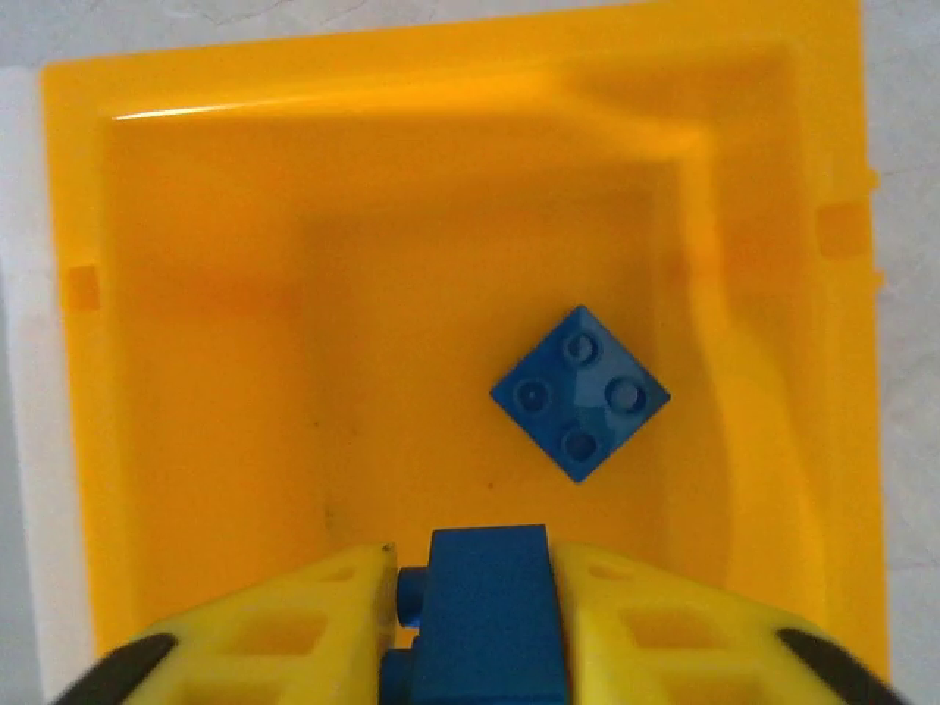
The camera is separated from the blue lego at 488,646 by 71mm.
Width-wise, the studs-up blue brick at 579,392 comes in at 31mm.
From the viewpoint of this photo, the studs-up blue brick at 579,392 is 138mm away.
